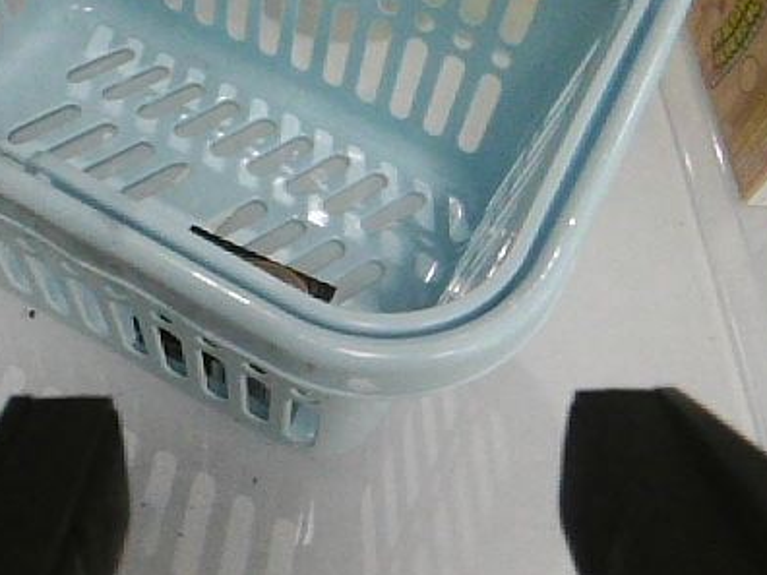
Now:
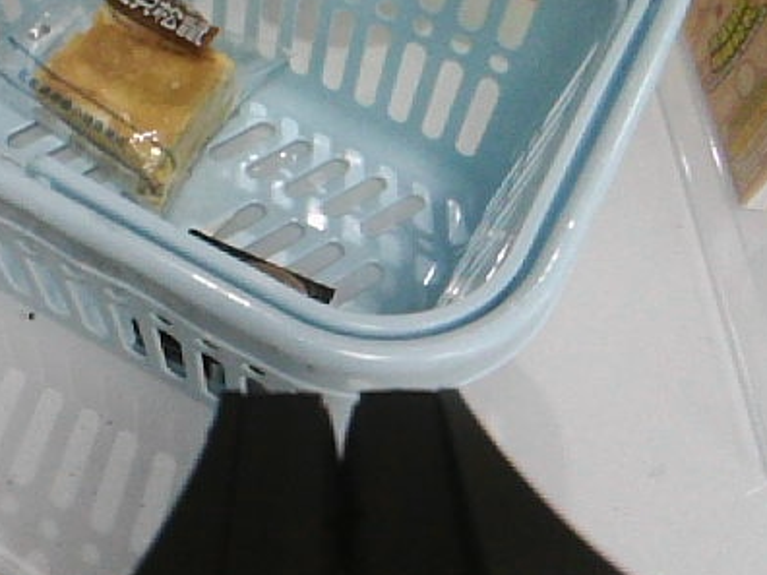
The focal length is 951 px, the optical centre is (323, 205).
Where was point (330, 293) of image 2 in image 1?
[331, 291]
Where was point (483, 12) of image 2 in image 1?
[484, 7]
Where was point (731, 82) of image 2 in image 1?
[733, 77]
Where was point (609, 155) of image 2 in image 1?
[611, 152]
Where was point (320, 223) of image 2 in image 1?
[321, 220]
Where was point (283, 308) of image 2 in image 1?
[283, 307]
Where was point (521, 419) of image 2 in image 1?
[523, 416]
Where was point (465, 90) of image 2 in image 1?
[467, 85]
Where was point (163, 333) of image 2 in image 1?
[164, 331]
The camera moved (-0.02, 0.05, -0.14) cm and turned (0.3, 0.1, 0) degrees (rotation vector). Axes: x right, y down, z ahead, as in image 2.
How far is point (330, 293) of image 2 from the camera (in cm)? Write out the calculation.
Same point in image 1: (331, 291)
Lens distortion: small
Corrected for the turn = (331, 291) rotated by (-0.3, -0.1, 0) degrees = (329, 296)
Disparity in y = 296 - 293 = 3 px, too small to triangulate
Depth ≈ 41.9 cm
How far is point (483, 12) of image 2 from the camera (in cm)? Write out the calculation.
Same point in image 1: (484, 7)
Lens distortion: small
Corrected for the turn = (484, 7) rotated by (-0.3, -0.1, 0) degrees = (482, 12)
Disparity in x = 482 - 483 = -1 px, too small to triangulate
Depth ≈ 41.2 cm
